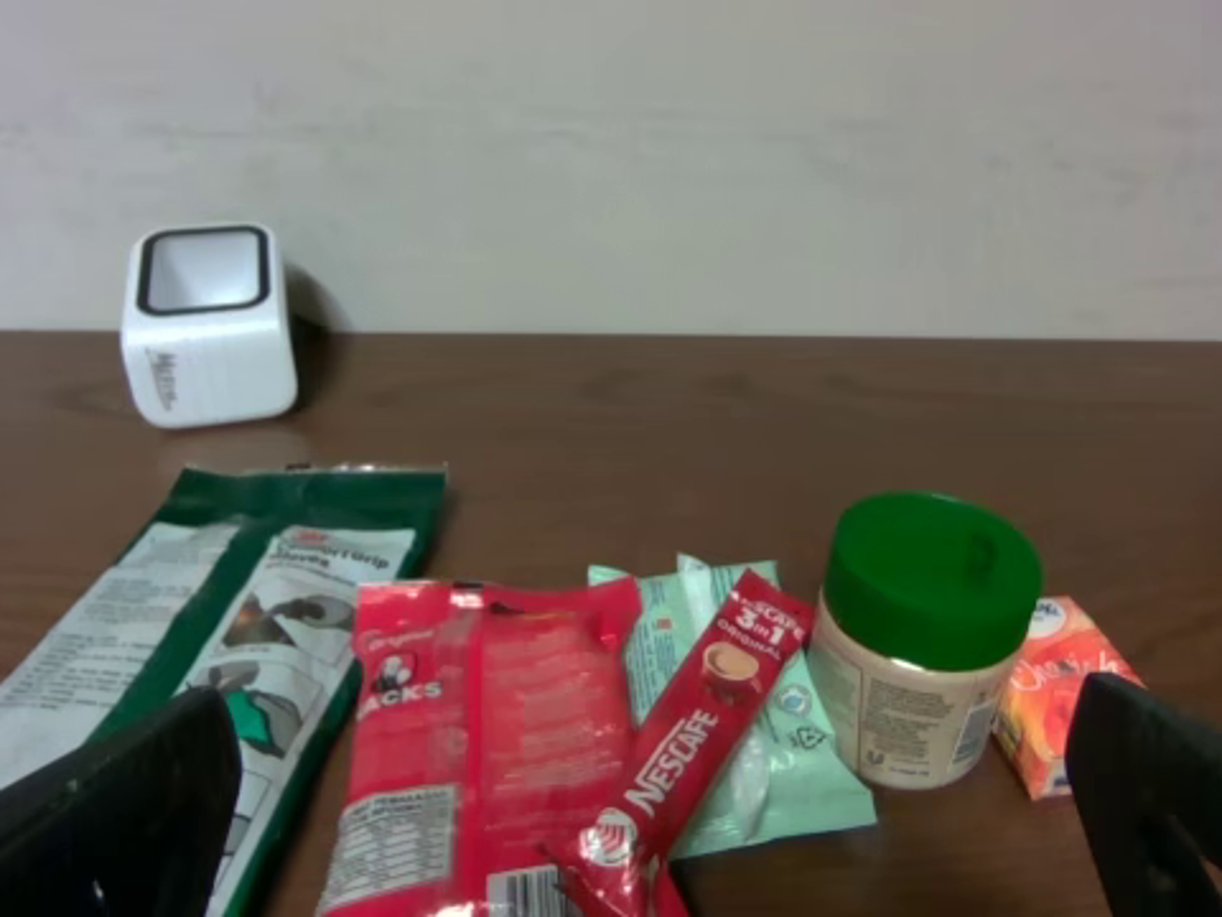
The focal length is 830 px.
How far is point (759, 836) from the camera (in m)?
0.258
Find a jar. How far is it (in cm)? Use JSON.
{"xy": [933, 584], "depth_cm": 25.0}
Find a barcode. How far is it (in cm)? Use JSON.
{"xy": [978, 724], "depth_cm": 26.9}
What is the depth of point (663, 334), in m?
0.617
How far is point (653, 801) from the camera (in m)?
0.241
